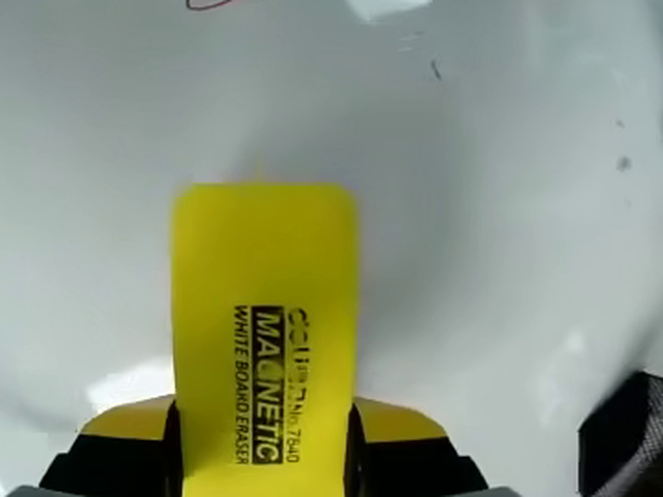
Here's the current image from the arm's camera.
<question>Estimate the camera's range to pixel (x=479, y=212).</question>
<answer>6.8 in from the camera.</answer>
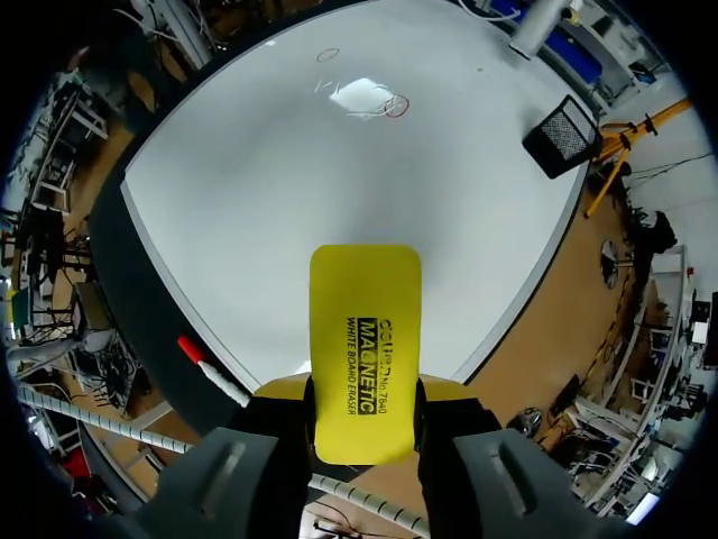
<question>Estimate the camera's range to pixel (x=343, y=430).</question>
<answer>3.3 in from the camera.</answer>
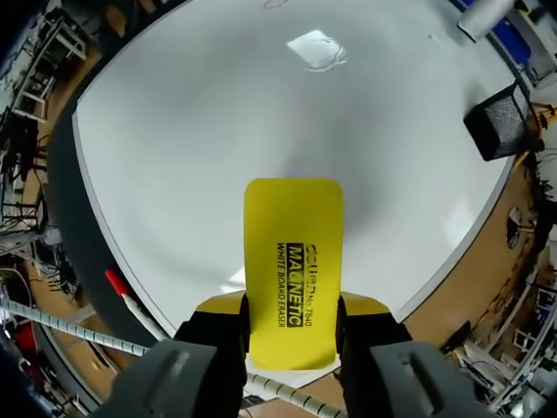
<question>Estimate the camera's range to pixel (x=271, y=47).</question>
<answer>7.4 in from the camera.</answer>
